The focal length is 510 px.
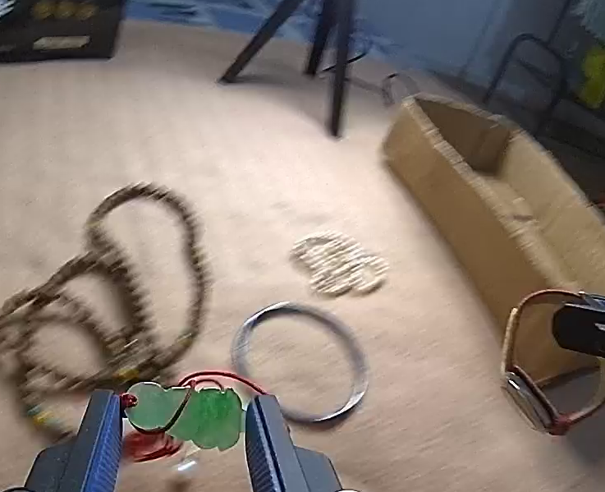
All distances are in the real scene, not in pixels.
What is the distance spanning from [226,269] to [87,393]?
0.364ft

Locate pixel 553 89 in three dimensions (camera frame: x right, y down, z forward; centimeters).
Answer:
(101.3, -60.6, 174.6)

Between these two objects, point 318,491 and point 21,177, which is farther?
point 21,177

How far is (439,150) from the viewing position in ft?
1.211

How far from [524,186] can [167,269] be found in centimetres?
38.8

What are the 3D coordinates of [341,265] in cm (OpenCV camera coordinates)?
(2.5, 1.2, 32.1)

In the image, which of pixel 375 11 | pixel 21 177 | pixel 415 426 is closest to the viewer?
pixel 415 426

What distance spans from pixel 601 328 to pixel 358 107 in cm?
41.2

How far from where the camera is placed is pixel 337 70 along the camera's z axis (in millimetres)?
453

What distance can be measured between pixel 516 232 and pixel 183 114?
269mm

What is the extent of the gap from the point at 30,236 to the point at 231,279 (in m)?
0.114

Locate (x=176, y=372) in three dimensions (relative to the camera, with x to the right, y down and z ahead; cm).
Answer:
(-5.6, 5.8, 22.1)

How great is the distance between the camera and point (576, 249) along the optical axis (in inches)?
17.11

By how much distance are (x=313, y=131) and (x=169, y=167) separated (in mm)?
164

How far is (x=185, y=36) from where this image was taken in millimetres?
524

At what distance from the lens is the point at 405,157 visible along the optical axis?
1.370 ft

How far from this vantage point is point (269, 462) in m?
0.088

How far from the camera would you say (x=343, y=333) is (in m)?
0.278

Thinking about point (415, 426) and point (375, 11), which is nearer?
point (415, 426)

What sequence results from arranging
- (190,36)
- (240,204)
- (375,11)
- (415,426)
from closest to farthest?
(415,426) → (240,204) → (190,36) → (375,11)

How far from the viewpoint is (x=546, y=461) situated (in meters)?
0.268

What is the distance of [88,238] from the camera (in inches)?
10.24

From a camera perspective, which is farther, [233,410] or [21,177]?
[21,177]
